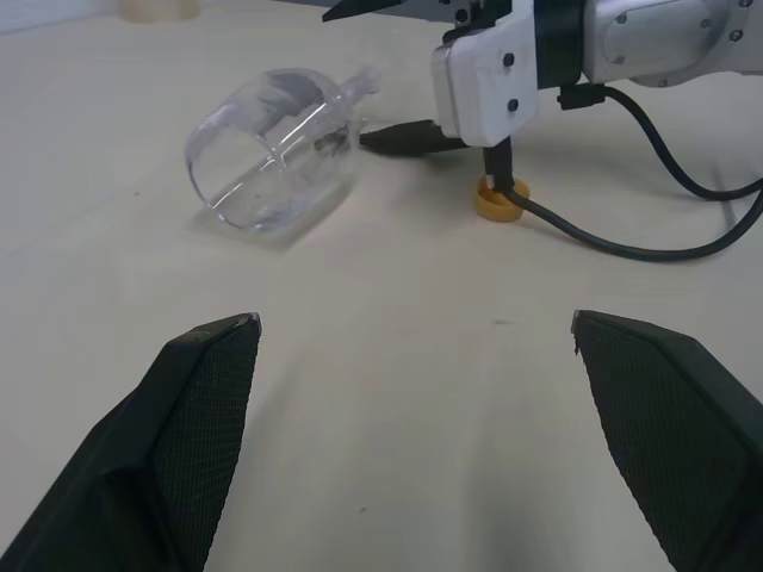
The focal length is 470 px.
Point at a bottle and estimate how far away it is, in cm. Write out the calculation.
Location: (298, 125)
Opposite edges: (250, 82), (329, 193)
Size in pixels = √((329 − 250)² + (193 − 82)²) = 136 px
Real size ≈ 6.6 cm
Depth = focal length × real size / size in pixels = 470 × 6.6 / 136 = 22.8 cm
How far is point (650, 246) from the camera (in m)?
0.239
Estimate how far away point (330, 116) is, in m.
0.242
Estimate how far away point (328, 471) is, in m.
0.152
